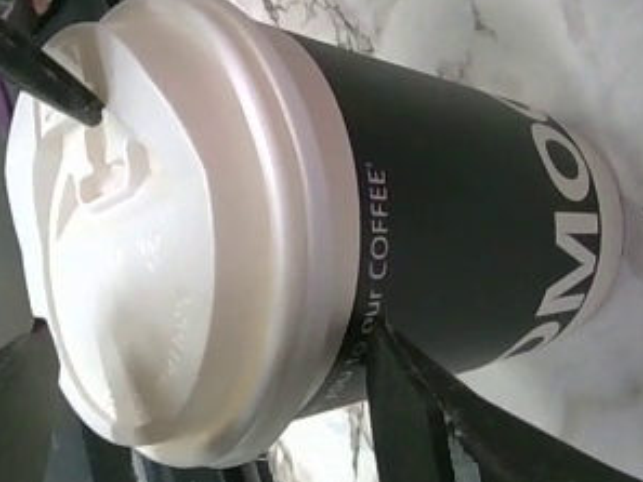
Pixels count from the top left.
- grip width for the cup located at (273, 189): 0.064 metres.
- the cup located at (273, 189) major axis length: 0.116 metres.
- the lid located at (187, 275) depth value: 0.131 metres.
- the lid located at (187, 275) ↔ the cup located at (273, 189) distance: 0.019 metres.
